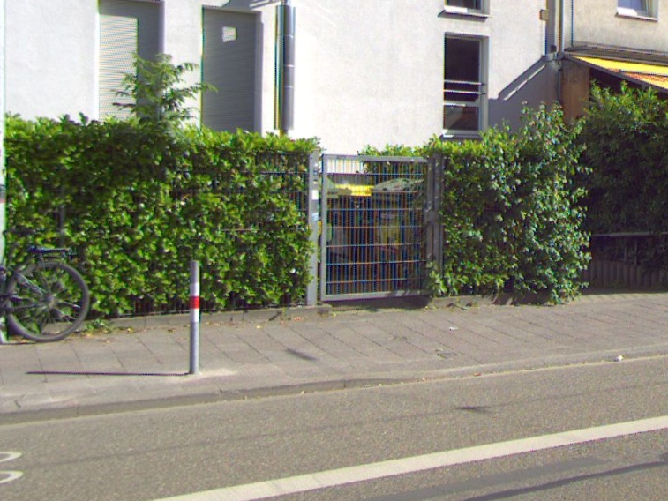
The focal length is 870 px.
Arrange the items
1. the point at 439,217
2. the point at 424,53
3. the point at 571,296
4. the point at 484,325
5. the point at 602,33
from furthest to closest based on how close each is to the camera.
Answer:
1. the point at 602,33
2. the point at 424,53
3. the point at 571,296
4. the point at 439,217
5. the point at 484,325

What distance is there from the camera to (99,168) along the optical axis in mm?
9080

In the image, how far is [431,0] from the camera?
16.5 meters

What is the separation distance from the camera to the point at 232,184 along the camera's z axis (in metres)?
9.66

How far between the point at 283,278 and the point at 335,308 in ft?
2.27

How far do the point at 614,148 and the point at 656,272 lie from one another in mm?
2144

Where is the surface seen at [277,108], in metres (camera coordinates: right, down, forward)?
(-0.93, -2.35, 15.09)

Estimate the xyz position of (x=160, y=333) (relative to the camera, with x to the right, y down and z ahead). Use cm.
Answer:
(-161, 75, 883)

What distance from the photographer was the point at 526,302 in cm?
1061

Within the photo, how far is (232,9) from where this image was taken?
15383mm

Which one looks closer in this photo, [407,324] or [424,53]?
[407,324]

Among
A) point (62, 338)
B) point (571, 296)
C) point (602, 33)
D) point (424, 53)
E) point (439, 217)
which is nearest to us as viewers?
point (62, 338)

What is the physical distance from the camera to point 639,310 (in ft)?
33.3

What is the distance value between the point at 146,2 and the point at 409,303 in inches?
295

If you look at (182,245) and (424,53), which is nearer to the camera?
(182,245)

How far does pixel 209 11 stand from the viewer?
600 inches

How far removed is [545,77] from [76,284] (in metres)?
11.9

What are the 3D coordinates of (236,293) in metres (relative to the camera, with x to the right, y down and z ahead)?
(-1.00, 0.42, 9.65)

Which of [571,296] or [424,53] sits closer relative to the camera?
[571,296]

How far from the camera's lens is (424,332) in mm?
8939

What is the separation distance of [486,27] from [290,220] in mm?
8923

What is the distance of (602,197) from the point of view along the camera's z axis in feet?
49.0

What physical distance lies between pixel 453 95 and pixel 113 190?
12.8 m
